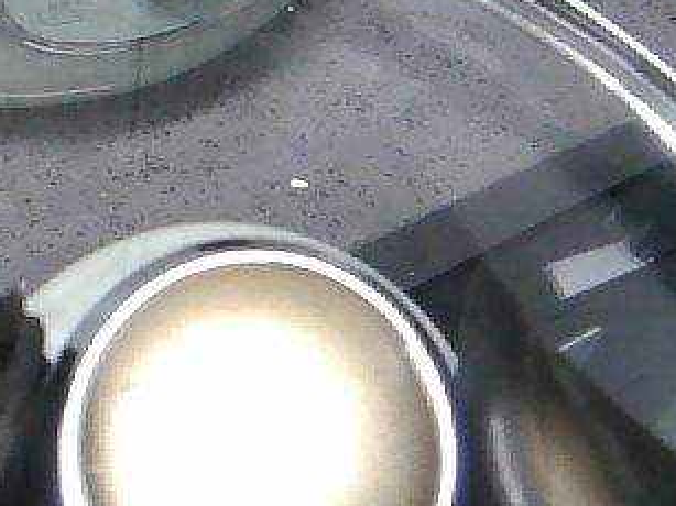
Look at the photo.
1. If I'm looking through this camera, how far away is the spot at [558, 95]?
Maybe 16.3 inches.
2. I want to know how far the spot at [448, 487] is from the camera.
I'd estimate 4.2 inches.
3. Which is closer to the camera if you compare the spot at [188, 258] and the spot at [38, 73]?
It looks like the spot at [188, 258] is nearer.
